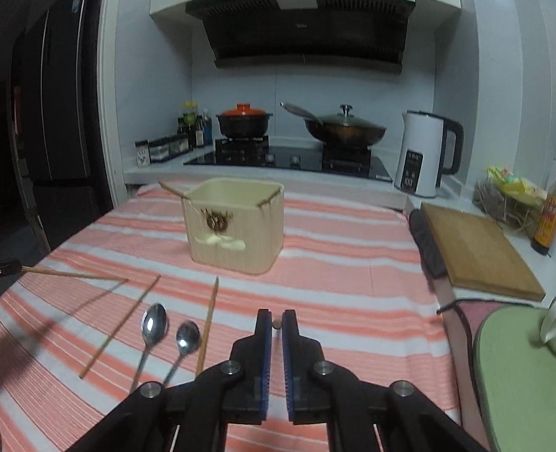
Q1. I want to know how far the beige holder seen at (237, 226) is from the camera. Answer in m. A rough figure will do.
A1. 0.40m.

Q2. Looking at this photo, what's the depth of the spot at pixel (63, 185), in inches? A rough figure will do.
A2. 38in.

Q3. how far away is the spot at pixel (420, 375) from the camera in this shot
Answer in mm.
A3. 238mm.

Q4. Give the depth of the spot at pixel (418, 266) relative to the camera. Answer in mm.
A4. 440mm.

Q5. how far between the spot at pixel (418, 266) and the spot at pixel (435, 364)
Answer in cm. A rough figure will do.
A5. 22cm.

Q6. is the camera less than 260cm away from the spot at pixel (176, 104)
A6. Yes.

